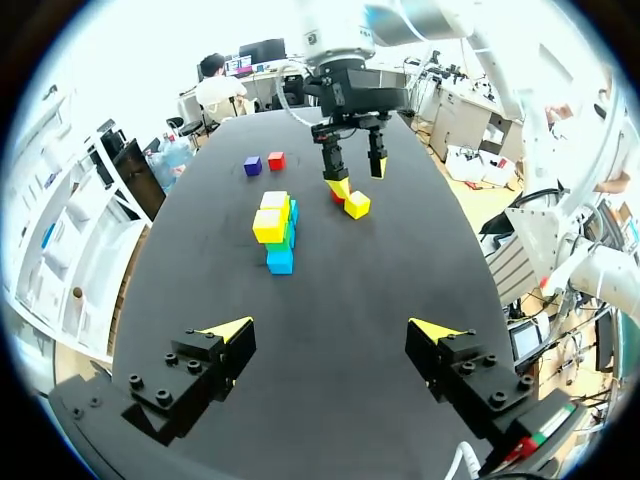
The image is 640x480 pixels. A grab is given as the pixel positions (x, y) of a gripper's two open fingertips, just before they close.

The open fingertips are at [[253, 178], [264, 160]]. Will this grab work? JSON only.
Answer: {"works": true}

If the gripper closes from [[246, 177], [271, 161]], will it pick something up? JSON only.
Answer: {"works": false, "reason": "slips"}

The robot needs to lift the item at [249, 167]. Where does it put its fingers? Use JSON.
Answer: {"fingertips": [[243, 170], [264, 168]]}

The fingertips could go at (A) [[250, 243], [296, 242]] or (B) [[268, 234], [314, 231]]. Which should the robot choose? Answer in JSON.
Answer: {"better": "A", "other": "finger_hits_object"}

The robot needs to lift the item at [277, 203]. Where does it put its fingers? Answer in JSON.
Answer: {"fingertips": [[250, 228], [303, 224]]}

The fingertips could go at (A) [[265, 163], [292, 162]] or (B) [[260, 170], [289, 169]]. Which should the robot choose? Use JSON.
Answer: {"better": "A", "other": "slips"}

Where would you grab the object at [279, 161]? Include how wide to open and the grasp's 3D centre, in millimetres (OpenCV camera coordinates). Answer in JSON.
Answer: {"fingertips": [[266, 164], [289, 163]], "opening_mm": 53, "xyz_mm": [-117, -183, 442]}

